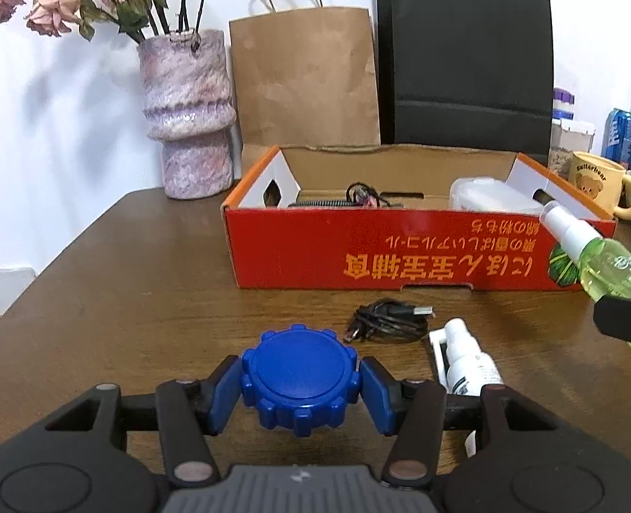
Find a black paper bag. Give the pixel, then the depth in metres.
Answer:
[466,60], 0.415 metres

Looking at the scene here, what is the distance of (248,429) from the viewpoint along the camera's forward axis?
17.6 centimetres

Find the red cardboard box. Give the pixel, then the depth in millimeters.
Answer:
[403,256], 265 millimeters

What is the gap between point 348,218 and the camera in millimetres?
252

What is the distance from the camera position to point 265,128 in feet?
1.680

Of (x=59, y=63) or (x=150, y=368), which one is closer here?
(x=150, y=368)

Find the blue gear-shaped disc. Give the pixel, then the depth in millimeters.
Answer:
(300, 381), 138 millimeters

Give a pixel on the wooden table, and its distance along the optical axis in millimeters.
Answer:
(118, 281), 315 millimeters

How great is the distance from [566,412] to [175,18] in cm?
67.8

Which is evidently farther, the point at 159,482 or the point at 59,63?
the point at 59,63

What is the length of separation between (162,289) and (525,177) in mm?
431

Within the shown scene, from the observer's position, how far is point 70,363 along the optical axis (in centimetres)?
21.6

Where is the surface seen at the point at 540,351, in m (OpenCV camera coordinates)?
(0.156, 0.063, 0.212)

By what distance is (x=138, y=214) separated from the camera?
46.9cm

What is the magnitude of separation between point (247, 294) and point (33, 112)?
62.9 centimetres

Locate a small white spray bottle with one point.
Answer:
[466, 364]

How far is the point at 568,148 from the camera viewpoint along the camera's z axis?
18.51 inches

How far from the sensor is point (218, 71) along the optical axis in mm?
441

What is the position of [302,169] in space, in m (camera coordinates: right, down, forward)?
(-0.017, -0.113, 0.468)

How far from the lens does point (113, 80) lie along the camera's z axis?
0.511 metres

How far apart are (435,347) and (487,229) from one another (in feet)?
0.324

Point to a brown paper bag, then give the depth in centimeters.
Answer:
(304, 74), 47.0 centimeters
